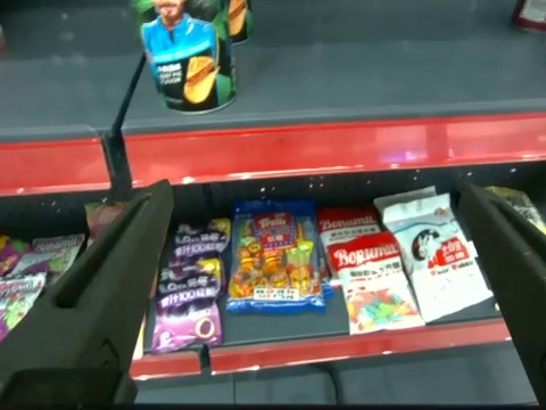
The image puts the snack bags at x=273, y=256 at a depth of 667 millimeters.
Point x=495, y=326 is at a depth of 605 millimeters.
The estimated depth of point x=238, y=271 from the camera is 651 millimeters.
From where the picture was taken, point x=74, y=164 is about 298 millimeters away.
